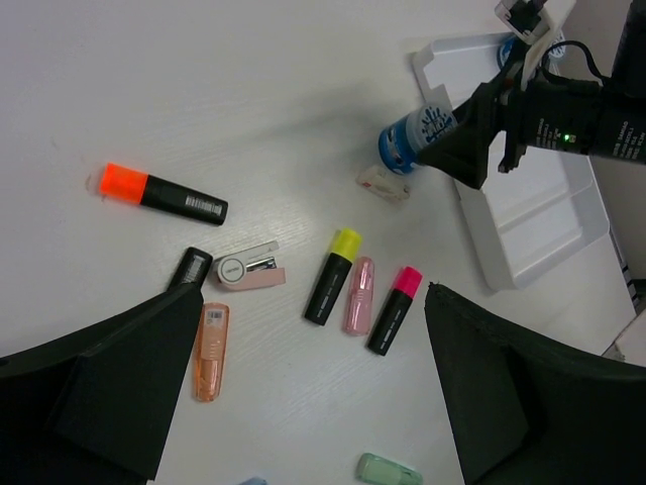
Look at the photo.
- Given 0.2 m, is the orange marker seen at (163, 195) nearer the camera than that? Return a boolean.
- False
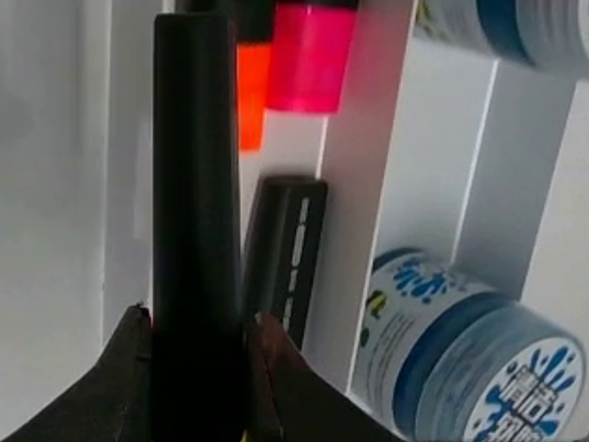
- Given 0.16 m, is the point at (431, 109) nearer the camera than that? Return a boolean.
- False
